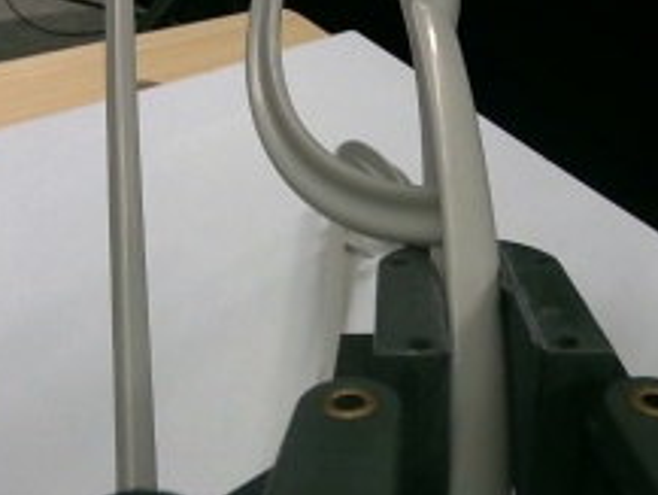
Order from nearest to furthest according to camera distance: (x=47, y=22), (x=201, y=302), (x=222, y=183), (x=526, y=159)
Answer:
(x=201, y=302), (x=222, y=183), (x=526, y=159), (x=47, y=22)

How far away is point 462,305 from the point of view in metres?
0.094

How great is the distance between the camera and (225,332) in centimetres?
38.0

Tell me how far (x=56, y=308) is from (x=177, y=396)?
82 millimetres

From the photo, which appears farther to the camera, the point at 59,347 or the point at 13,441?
the point at 59,347

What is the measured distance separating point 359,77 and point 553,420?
57.8 centimetres

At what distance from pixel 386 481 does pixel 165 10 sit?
5.364 feet

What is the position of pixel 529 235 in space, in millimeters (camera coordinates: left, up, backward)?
(-160, 10, -509)

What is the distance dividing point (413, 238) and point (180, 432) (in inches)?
9.67

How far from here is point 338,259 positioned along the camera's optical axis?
0.439 meters

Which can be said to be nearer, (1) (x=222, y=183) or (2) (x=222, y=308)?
(2) (x=222, y=308)

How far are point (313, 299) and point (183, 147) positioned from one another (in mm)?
157

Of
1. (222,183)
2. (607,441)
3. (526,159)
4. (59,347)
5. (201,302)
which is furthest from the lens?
(526,159)

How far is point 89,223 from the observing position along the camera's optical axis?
41.3cm

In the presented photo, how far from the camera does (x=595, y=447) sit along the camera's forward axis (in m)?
0.070

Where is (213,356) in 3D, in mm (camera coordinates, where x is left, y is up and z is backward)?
(61, -59, -366)

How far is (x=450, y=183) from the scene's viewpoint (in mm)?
111

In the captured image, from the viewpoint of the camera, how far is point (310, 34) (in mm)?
684

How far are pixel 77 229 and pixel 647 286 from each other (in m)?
0.414

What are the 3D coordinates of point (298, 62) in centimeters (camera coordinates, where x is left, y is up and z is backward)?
(2.6, 17.0, -61.5)

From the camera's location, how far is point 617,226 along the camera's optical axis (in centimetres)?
54.9

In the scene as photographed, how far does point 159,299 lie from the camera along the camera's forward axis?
0.385 meters
